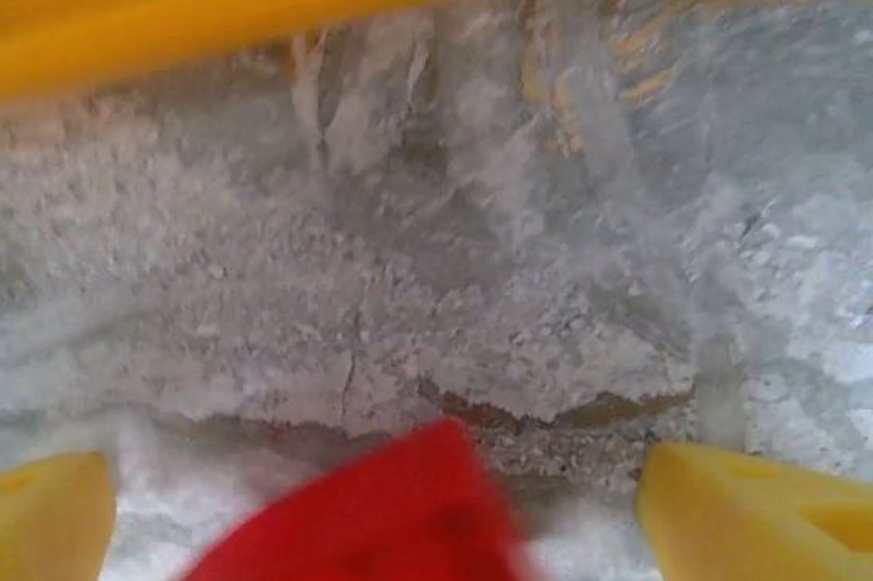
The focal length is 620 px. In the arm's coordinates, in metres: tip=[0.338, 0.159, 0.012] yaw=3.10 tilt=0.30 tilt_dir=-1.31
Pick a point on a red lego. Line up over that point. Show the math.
Red lego: at (402, 534)
Where the gripper would land: (378, 475)
Gap right in the image ~ 0.004 m
Gap up in the image ~ -0.001 m
Image right, in the arm's axes = (cos(yaw), sin(yaw)) = (cos(3.10), sin(3.10)) = (-0.999, 0.042)
Image up, in the arm's axes = (-sin(yaw), cos(yaw)) = (-0.042, -0.999)
Move = gap right * image right + gap up * image up = 0.004 * (-0.999, 0.042) + (-0.001) * (-0.042, -0.999) = (-0.004, 0.001) m
Target = tip + move = (0.338, 0.159) + (-0.004, 0.001) = (0.334, 0.160) m
Distance to move = sqrt((-0.004)**2 + 0.001**2) = 0.004 m
Already lined up (within 0.02 m)? 0.004 < 0.02, so yes
